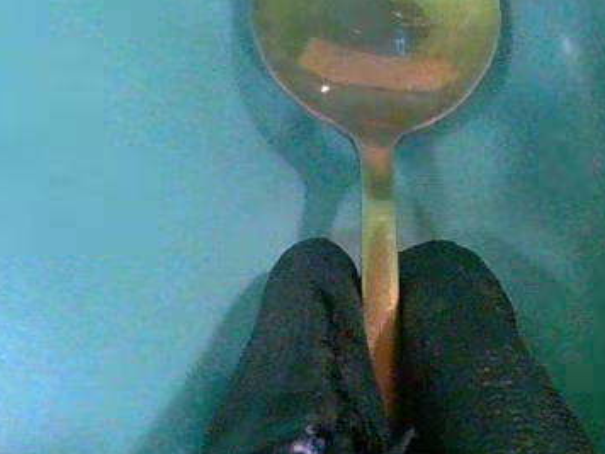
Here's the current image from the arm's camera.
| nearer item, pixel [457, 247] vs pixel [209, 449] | pixel [209, 449] |
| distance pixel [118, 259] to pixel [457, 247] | 5cm |
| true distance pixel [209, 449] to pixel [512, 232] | 6cm |
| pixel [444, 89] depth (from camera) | 10cm |
